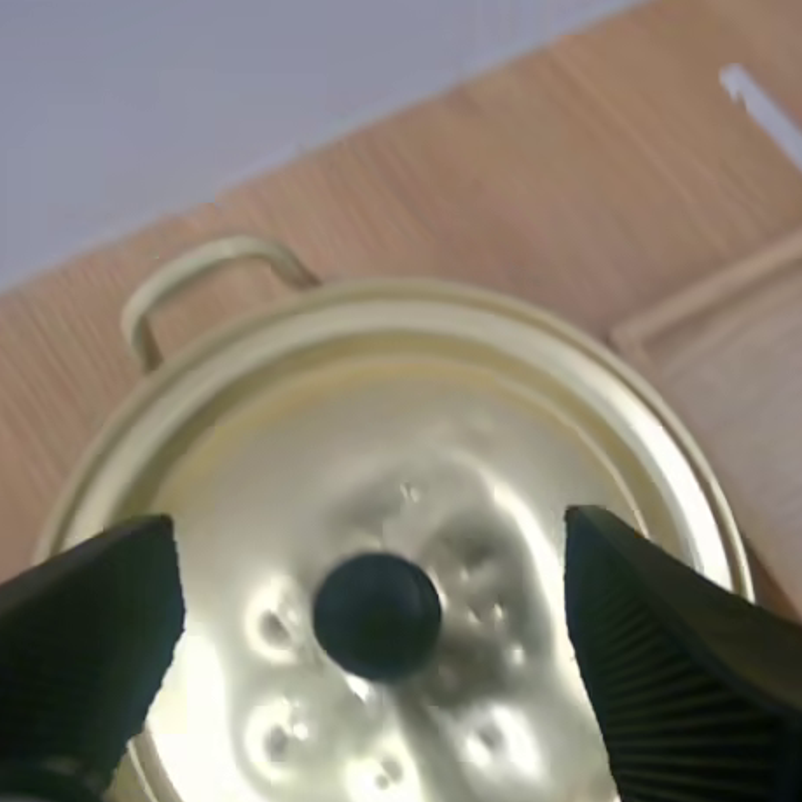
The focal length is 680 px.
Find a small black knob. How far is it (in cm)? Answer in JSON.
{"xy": [378, 608], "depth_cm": 13.1}
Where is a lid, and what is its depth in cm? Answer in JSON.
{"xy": [366, 458], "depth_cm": 17.1}
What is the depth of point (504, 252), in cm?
28.3
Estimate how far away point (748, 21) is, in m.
0.320
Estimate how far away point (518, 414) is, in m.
0.176
